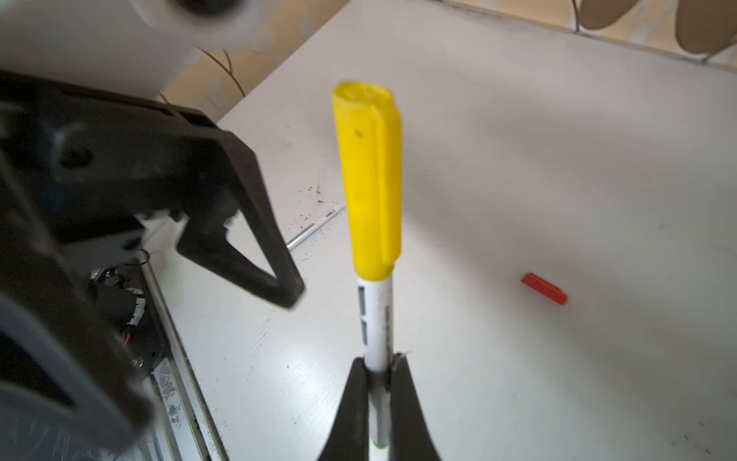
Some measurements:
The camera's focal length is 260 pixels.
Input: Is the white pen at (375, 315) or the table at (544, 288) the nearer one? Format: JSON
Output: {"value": "white pen"}
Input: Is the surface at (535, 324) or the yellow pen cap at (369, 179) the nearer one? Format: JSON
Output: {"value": "yellow pen cap at (369, 179)"}
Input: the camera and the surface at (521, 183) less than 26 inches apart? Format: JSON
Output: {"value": true}
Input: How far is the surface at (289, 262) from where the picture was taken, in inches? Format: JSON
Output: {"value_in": 4.9}
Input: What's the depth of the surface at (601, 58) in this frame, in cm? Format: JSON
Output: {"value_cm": 36.9}
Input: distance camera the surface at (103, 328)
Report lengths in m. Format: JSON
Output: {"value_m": 0.061}
